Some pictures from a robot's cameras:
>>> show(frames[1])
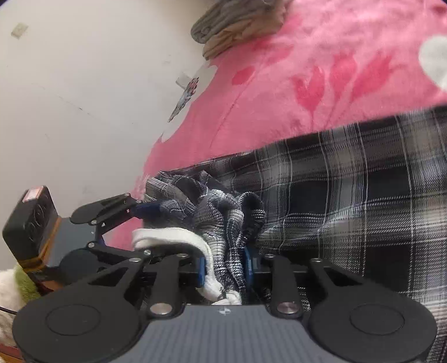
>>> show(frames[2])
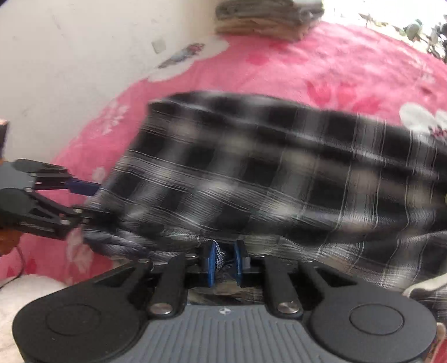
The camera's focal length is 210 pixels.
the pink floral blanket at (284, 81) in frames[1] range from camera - 0.243 metres
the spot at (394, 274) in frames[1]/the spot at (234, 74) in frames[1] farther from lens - the spot at (234, 74) in frames[1]
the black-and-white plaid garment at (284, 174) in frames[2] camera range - 0.197 metres
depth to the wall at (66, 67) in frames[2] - 0.728 metres
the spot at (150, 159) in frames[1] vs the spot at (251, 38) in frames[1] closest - the spot at (251, 38) in frames[1]
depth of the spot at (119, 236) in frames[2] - 0.200 metres
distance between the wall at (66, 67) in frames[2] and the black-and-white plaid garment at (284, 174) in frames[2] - 1.117 metres
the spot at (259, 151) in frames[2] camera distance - 0.217 metres
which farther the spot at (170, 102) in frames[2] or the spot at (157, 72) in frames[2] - the spot at (157, 72) in frames[2]
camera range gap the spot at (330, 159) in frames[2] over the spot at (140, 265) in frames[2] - 0.115 metres
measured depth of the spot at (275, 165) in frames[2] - 0.205 metres
